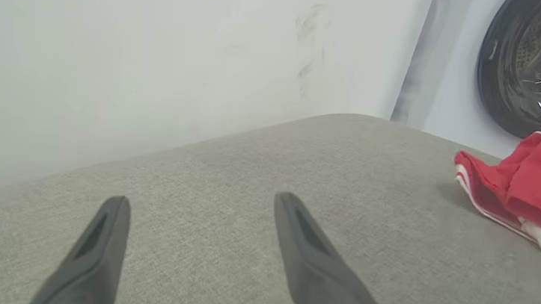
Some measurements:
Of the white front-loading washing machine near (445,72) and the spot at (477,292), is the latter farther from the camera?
no
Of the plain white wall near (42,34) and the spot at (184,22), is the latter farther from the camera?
yes
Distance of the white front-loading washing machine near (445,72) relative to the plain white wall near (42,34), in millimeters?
984 millimeters
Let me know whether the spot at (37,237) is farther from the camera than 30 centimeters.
no
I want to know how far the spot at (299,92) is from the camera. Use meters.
0.799 meters
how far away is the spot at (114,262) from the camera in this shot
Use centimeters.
8.2 centimeters
